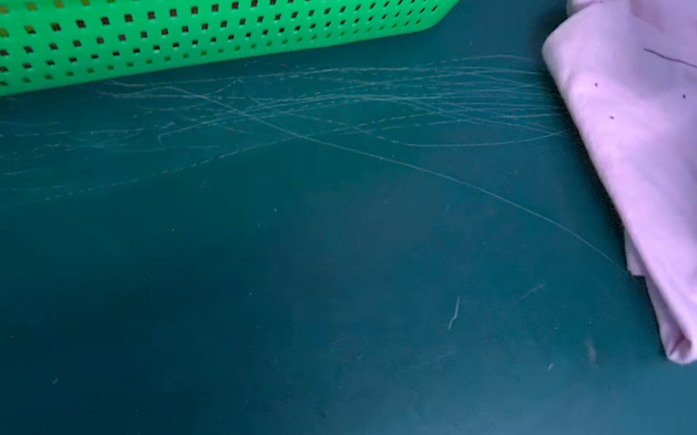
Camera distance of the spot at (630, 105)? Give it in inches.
roughly 10.1 inches

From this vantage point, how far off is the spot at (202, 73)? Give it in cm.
roughly 22.8 centimeters

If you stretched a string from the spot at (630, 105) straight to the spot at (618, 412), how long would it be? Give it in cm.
roughly 15.0 centimeters

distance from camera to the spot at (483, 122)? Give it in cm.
roughly 25.1 centimeters

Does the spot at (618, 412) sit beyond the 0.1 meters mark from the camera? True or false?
true

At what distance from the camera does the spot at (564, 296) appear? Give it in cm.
roughly 23.4 centimeters

